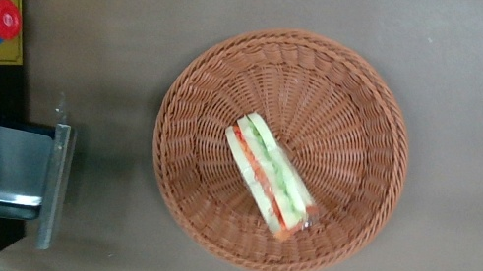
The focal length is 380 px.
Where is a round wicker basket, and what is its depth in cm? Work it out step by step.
Location: (362, 98)
Edge pixels: (152, 151), (407, 151)
Apparent size = 407 - 152 = 255 px
Real size ≈ 29.2 cm
Depth = focal length × real size / apparent size = 380 × 29.2 / 255 = 43.5 cm
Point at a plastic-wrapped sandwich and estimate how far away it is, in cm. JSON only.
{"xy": [270, 176], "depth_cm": 41.2}
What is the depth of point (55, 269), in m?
0.562
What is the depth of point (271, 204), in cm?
39.9
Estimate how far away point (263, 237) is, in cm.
50.6
